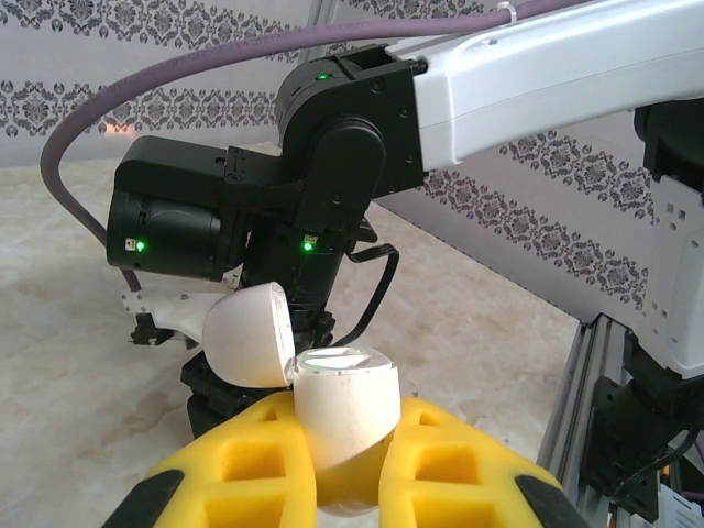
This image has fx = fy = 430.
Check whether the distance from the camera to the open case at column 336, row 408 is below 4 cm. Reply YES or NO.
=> NO
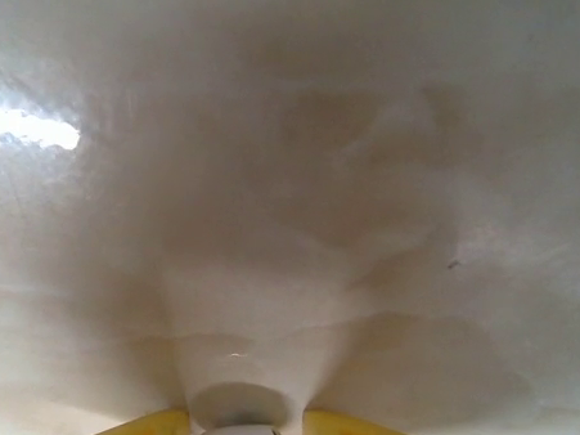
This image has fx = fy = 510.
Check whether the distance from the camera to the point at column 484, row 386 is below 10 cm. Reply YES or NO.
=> YES
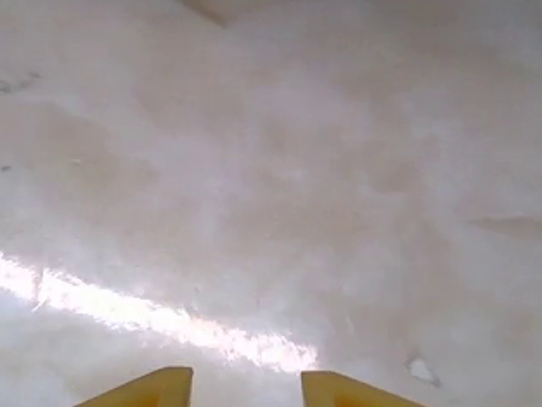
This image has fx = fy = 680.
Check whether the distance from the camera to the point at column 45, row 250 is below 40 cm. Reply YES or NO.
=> YES
